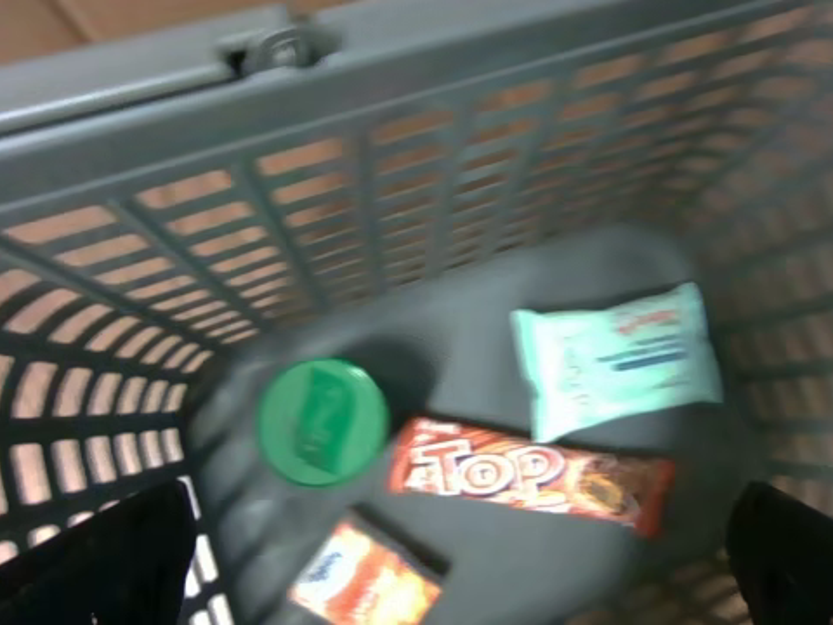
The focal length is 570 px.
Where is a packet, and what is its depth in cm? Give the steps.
Location: (616, 361)
Opposite edges: (526, 377), (708, 344)
Span in pixels = √((708 − 526)² + (377 − 344)²) = 185 px
True span ≈ 13.0 cm
Depth = focal length × true span ÷ span in pixels = 570 × 13.0 ÷ 185 = 40.1 cm
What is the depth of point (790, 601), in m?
0.08
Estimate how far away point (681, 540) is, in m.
0.37
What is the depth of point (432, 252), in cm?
31.6
